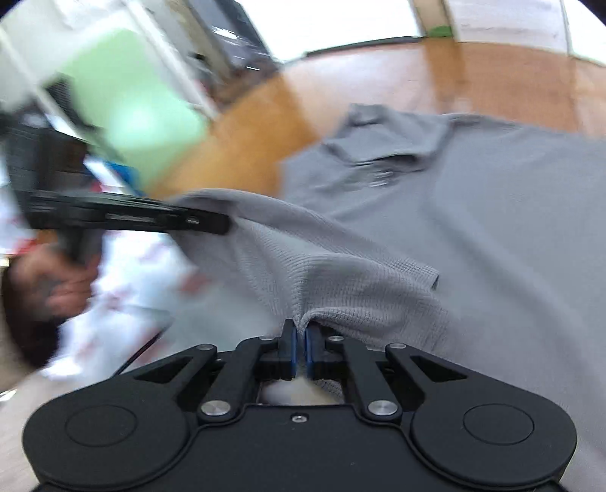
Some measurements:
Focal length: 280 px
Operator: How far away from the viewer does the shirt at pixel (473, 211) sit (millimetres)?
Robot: 263mm.
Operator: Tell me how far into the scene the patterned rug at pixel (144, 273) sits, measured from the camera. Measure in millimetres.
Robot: 479mm.
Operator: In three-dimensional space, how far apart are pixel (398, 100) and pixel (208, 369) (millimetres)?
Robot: 613mm.
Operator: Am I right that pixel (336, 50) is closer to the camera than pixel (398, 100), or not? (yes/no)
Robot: No.
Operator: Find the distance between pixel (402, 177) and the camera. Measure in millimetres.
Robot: 340mm.
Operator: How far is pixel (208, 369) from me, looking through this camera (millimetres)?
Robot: 80mm.
